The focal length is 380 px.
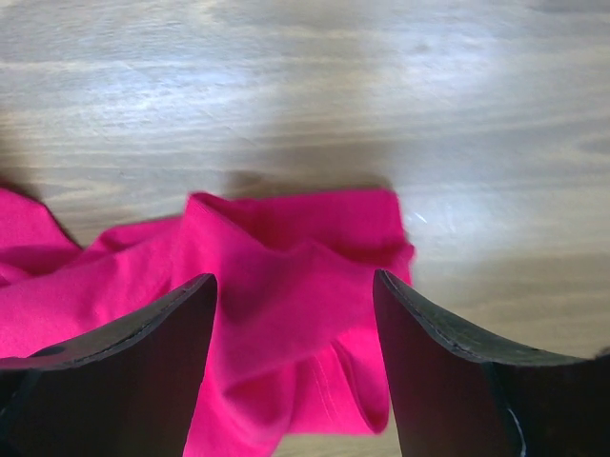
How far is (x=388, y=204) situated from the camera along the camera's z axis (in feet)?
0.582

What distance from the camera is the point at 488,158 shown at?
0.576 ft

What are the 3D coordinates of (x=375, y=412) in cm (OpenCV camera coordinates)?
(4.0, 10.7, 22.1)

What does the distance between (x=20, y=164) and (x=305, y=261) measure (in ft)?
0.508

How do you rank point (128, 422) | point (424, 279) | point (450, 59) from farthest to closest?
point (424, 279) > point (450, 59) > point (128, 422)

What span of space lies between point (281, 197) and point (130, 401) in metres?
0.124

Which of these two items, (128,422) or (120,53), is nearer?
(128,422)

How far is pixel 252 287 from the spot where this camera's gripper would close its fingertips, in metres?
0.020

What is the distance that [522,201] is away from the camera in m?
0.182

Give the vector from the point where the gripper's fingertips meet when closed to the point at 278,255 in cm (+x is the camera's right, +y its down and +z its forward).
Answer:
(-0.7, -0.9, 1.0)

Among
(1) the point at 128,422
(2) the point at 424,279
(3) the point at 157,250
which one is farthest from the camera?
(2) the point at 424,279

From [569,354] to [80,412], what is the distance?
246 mm

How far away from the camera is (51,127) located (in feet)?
0.596

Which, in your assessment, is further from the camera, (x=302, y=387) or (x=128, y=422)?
(x=302, y=387)

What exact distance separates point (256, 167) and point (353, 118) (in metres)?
0.051

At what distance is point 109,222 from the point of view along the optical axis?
0.200 metres

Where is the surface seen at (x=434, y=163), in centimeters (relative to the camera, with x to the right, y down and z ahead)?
(6.0, -3.2, 17.8)

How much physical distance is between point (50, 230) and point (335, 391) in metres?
0.180

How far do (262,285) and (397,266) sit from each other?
6.6 cm

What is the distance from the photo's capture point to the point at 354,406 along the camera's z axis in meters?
0.211

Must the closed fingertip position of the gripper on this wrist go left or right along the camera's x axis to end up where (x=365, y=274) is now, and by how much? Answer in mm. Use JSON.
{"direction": "right", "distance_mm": 32}

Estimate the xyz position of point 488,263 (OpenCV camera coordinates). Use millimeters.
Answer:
(95, 17, 196)

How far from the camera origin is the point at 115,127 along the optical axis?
0.180 meters

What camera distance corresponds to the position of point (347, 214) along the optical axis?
0.179 meters

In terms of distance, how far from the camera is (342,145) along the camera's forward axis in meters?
0.177

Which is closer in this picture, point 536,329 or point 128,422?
point 128,422

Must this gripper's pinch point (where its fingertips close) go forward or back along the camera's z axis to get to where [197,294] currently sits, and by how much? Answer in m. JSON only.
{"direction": "back", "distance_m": 0.026}
